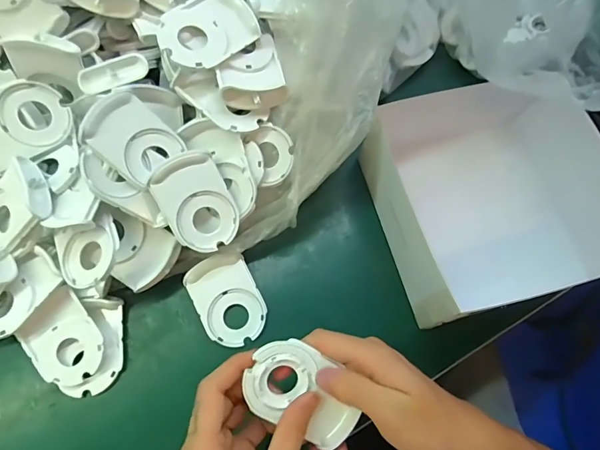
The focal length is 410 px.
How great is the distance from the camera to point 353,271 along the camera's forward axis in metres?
0.416

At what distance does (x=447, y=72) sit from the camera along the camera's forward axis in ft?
1.731

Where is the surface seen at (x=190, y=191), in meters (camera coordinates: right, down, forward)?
(-0.091, -0.028, 0.349)

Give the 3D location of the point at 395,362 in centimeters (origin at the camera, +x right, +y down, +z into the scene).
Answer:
(6.5, 9.3, 27.5)

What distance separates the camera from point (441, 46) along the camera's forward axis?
0.520 m

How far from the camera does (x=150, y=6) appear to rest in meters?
0.373

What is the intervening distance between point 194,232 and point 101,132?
0.345 feet

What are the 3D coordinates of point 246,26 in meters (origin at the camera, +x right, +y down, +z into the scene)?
(-0.045, -0.167, 0.350)

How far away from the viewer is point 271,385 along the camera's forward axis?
29.0 centimetres

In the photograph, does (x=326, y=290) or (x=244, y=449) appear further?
(x=326, y=290)

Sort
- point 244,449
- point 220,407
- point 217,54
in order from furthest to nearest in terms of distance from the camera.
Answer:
point 217,54 → point 244,449 → point 220,407

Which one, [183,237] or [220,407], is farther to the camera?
[183,237]

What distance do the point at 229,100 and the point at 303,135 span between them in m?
0.067

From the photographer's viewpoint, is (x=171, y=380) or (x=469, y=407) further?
(x=171, y=380)

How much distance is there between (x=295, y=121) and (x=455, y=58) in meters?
0.274

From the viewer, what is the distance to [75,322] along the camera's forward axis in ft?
1.181

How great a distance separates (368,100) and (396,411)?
0.244 m

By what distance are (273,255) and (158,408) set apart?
0.553 ft

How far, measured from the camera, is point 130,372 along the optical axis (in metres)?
0.369

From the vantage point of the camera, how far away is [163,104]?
37.3 centimetres

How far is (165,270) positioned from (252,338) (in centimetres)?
10.0

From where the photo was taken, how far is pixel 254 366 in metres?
0.279

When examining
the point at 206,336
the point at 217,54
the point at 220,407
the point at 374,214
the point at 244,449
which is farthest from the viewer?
the point at 374,214
